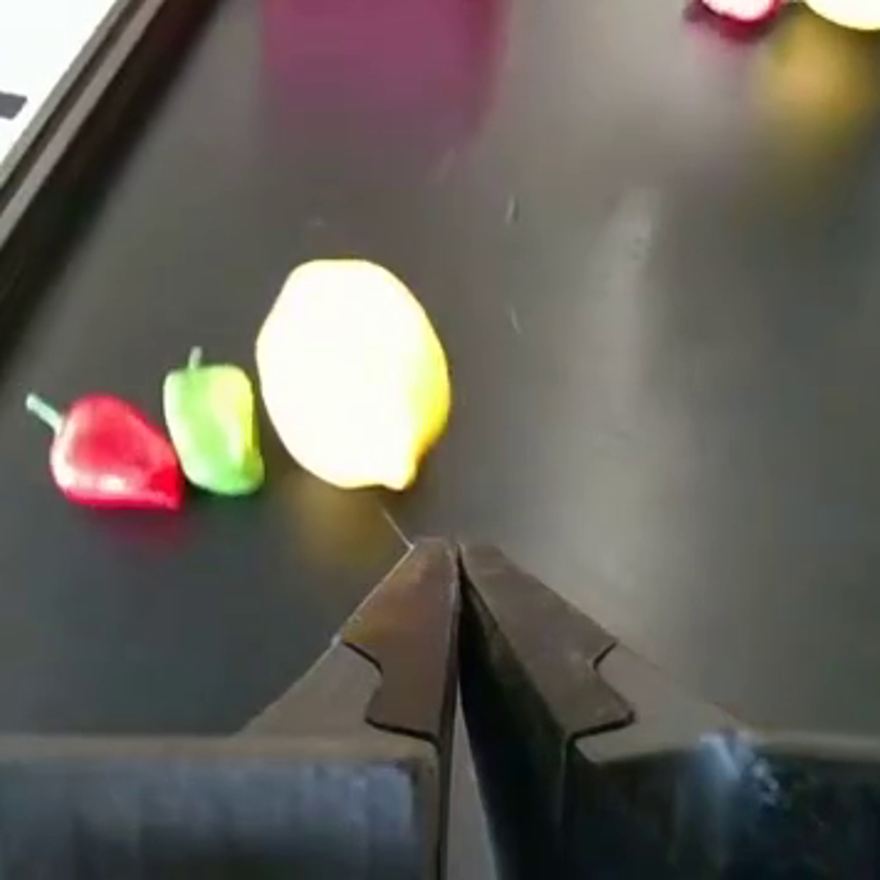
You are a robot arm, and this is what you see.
Q1. Hauling the small red pepper at (112, 456) over to the yellow lemon-like fruit at (352, 364), which side of the small red pepper at (112, 456) is the trailing side, right or left?
A1. Left

Q2. From the viewpoint of someone looking out from the camera, is the small green plastic pepper at (211, 401) on their right or left?
A2. Left

Q3. If the image were spun a whole turn in its own plane, would the small red pepper at (112, 456) lie to the right or left of the yellow lemon-like fruit at (352, 364)?
A3. Left

Q4. From which side should air be blown at the small green plastic pepper at (211, 401) to move it toward the photo's middle, left or right?
A4. Left

